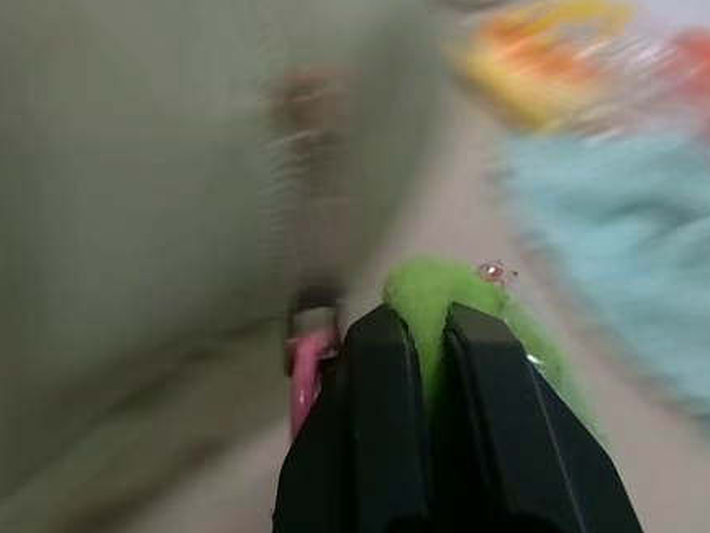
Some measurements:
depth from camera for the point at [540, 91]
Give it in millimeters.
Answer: Roughly 387 millimeters
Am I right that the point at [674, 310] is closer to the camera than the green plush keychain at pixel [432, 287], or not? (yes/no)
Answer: No
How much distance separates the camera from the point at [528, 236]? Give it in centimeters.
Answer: Roughly 31.8 centimeters
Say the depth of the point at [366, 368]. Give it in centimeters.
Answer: Roughly 7.3 centimeters
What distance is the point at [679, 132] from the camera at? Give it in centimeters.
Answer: Roughly 40.7 centimeters
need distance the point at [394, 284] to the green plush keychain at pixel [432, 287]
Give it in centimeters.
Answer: Roughly 0.5 centimeters
